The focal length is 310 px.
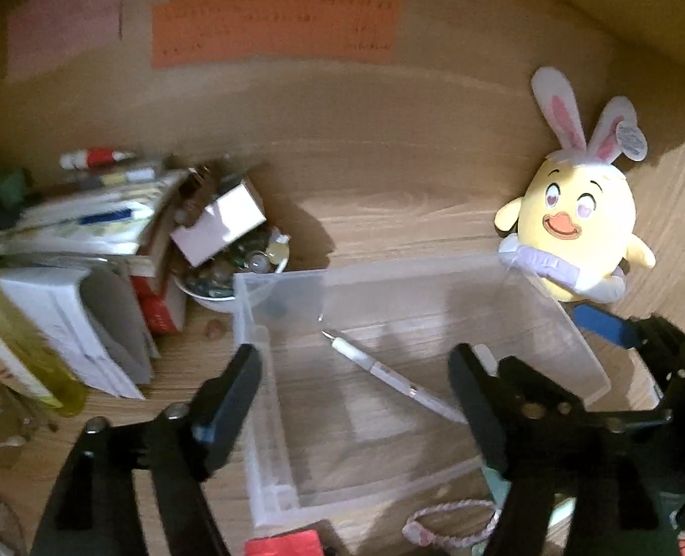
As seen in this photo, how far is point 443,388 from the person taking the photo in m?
0.243

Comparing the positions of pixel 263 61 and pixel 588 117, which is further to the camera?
pixel 588 117

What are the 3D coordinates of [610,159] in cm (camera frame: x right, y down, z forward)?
(31.0, -13.6, 23.9)

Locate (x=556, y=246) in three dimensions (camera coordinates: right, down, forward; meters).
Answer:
(0.230, -0.033, 0.275)

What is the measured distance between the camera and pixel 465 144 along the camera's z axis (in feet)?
0.983

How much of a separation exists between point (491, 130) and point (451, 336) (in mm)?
231

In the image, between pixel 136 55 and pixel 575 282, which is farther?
pixel 575 282

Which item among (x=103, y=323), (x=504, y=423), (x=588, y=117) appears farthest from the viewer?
(x=588, y=117)

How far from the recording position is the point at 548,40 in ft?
0.684

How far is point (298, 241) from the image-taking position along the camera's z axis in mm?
339

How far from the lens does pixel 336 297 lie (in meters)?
0.246

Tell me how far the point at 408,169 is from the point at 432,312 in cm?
15.1

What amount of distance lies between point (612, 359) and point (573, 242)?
165mm

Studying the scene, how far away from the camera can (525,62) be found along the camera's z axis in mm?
231

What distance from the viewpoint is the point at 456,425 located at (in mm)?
219

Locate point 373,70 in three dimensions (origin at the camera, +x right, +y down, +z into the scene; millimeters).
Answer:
(25, -182, 229)

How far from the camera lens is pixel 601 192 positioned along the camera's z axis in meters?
0.232

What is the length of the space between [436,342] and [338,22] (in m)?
0.299

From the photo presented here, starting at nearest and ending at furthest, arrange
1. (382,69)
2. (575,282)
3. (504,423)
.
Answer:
(504,423), (382,69), (575,282)

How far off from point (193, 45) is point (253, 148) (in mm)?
114

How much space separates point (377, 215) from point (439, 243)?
107 millimetres

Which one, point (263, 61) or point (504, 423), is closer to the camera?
point (504, 423)

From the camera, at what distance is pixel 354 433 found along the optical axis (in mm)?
213
